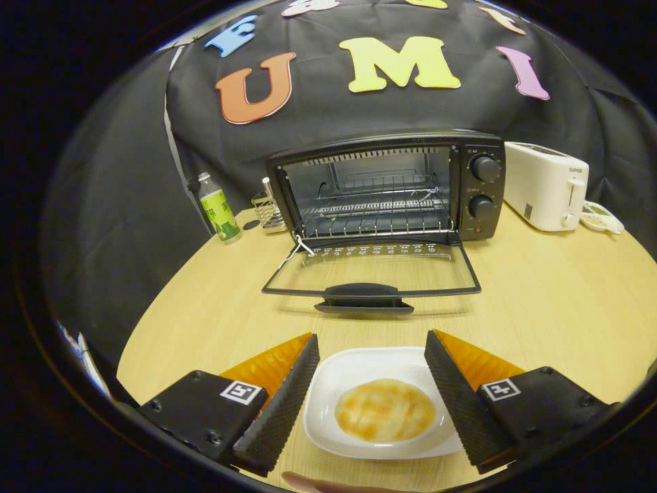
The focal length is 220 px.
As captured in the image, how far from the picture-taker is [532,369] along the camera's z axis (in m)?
0.111

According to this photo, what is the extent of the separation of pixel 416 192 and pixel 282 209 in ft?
0.867

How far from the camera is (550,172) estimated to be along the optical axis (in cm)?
19.7

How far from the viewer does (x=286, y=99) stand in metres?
0.549

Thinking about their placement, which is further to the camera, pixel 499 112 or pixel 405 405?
pixel 499 112

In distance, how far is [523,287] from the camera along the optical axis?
0.199m

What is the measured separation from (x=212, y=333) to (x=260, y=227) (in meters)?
0.334

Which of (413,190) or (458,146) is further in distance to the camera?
(413,190)

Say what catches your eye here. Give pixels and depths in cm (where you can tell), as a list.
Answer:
- white square plate (338, 383): 17.9 cm
- round golden flatbread (384, 409): 11.0 cm
- white pop-up toaster (547, 185): 21.5 cm
- green-labelled bottle (218, 209): 47.1 cm
- black toaster oven (400, 185): 46.3 cm
- wire rack (376, 209)

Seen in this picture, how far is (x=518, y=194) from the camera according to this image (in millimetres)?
314

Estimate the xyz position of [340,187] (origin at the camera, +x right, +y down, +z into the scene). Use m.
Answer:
(0.024, -0.156, 0.506)

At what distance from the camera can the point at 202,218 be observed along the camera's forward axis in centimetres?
82.6

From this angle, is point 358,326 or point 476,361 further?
point 358,326

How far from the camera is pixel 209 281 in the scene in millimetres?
409

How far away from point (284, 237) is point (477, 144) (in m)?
0.402

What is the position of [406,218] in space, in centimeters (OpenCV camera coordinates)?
(12.8, -5.6, 35.5)

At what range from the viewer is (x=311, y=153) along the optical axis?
27.2 cm

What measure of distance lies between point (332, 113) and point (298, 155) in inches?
16.42
